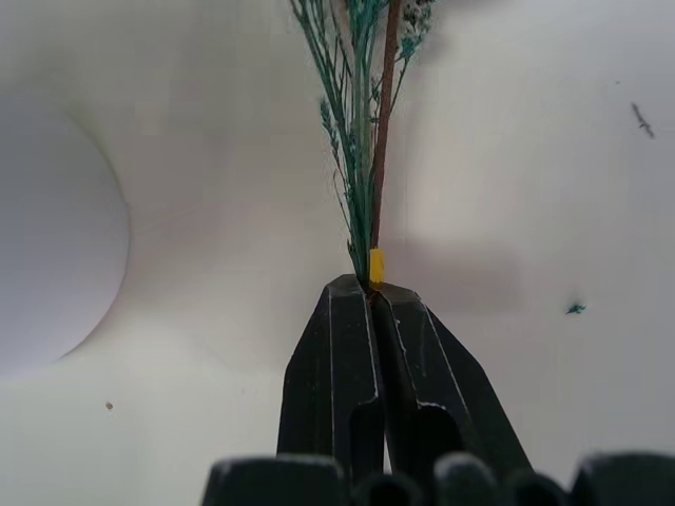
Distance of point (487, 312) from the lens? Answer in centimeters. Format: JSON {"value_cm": 11.2}
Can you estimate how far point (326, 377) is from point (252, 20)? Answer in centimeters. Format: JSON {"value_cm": 10.5}
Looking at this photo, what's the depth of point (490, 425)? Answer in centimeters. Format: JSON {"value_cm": 6.0}
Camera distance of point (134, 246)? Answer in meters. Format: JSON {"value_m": 0.122}
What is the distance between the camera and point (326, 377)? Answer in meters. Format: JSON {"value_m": 0.063}
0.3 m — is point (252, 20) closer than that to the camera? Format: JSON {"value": true}
